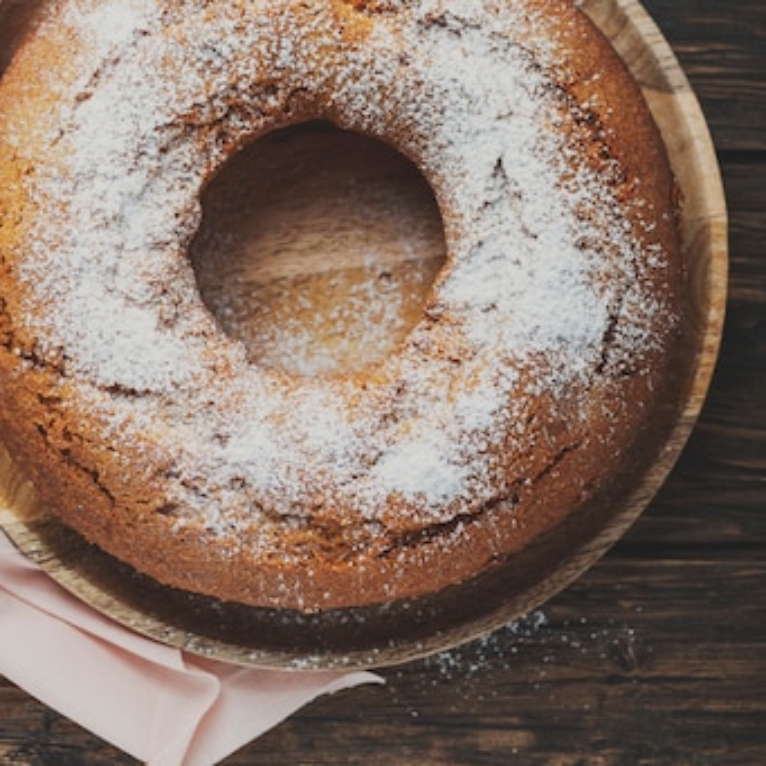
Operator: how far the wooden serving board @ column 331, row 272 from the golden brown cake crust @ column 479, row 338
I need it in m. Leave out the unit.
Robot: 0.072
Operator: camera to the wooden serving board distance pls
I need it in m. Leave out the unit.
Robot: 0.730
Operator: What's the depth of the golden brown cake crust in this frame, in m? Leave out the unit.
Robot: 0.676
